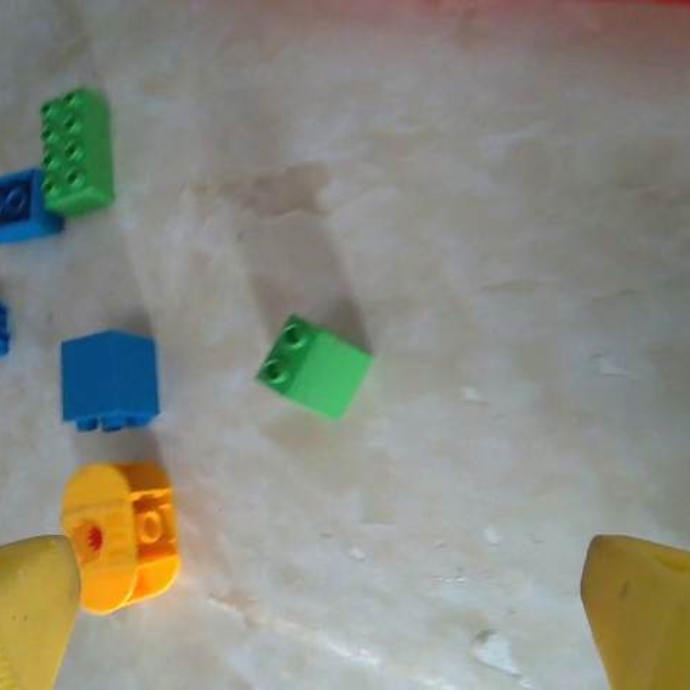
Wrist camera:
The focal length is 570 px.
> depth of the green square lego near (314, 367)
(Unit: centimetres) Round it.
Depth: 23 centimetres.
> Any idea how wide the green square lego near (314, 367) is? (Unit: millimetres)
It measures about 40 millimetres.
